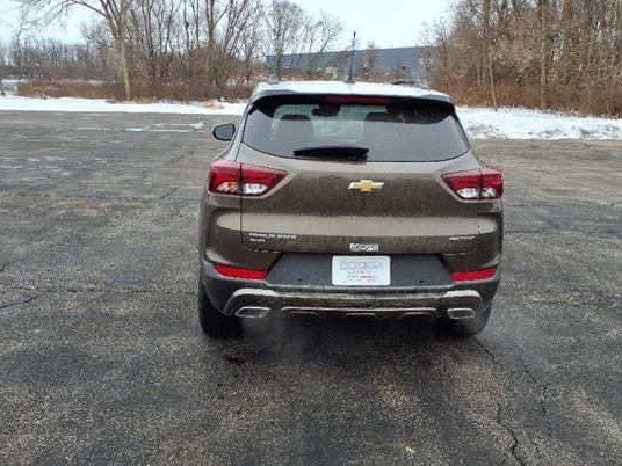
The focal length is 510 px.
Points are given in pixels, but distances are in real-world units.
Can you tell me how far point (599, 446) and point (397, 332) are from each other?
4.98ft

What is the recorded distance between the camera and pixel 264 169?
277 centimetres

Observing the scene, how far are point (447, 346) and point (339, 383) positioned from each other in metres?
0.94

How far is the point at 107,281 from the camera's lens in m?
4.71

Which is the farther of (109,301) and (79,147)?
(79,147)

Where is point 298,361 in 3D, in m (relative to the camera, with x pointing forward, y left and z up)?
(3.33, 0.08, -0.84)

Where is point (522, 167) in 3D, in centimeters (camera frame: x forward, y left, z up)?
(1210, -513, 159)

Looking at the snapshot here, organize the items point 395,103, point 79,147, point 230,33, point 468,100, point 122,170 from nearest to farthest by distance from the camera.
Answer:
point 395,103 → point 122,170 → point 79,147 → point 468,100 → point 230,33

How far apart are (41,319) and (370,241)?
8.80 feet

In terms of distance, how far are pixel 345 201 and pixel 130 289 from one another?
8.51ft

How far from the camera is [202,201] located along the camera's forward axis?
323cm

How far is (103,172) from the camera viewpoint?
1046 cm

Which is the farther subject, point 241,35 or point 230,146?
point 241,35

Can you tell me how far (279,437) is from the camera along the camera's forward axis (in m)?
2.58

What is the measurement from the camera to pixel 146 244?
583 cm

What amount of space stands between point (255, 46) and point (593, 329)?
4865 cm

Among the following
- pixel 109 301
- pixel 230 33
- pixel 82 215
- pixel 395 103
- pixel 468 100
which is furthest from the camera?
pixel 230 33

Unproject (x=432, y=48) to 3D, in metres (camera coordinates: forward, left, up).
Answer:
(39.78, -9.60, 14.63)

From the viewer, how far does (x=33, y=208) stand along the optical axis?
291 inches

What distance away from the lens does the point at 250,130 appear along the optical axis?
9.93 ft

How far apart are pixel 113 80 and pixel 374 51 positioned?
39.1 m

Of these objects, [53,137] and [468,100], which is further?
[468,100]

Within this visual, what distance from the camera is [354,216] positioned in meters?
2.78
